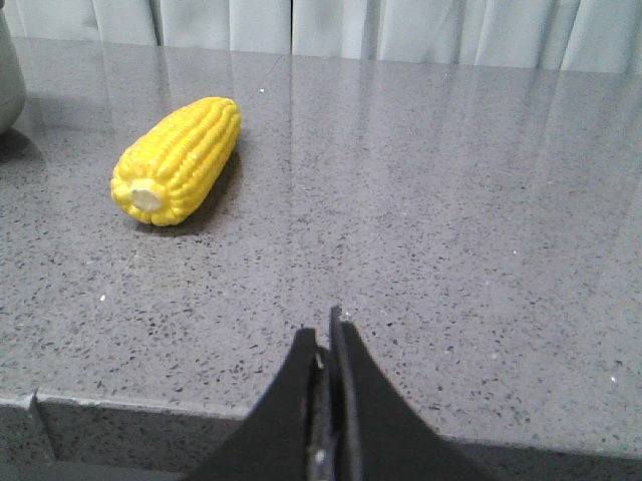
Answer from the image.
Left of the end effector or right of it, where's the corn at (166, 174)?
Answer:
Left
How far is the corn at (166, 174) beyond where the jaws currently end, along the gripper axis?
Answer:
6.4 in
